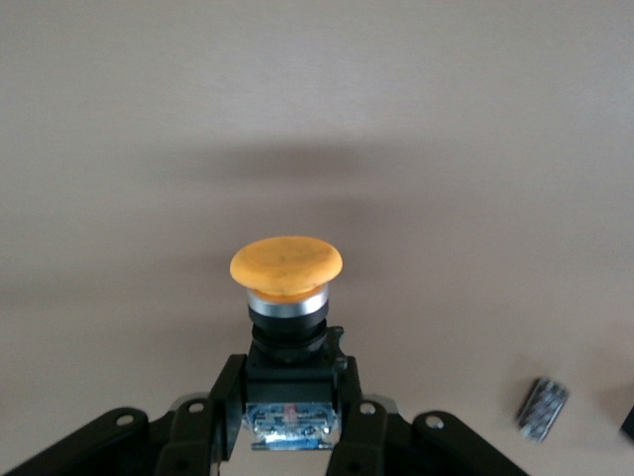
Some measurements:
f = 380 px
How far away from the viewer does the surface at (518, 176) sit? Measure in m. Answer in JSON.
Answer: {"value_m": 0.354}
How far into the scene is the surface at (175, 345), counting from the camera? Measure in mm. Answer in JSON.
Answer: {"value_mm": 385}
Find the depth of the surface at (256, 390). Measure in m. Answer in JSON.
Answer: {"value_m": 0.145}
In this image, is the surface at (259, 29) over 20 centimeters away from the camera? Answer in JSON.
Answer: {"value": true}
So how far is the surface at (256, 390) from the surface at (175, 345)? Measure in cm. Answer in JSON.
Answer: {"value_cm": 27.4}
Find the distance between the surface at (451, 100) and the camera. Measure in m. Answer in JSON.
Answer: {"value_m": 0.331}
